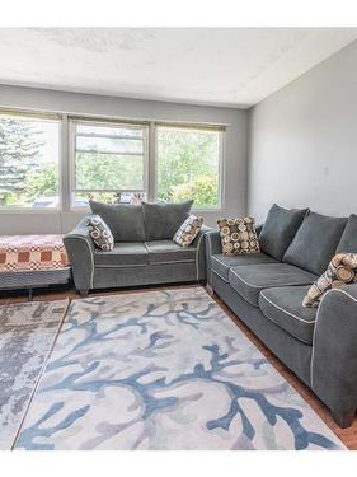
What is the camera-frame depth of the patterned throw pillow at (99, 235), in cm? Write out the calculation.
Edges: (90, 215), (110, 251)
Physical size parallel to the image plane ≈ 41.5 cm
Size in the image = √((110 - 90)² + (251 - 215)²) = 41 px
Focal length ≈ 310 px
Depth = focal length · physical size / size in the image = 310 · 41.5 / 41 = 313.8 cm
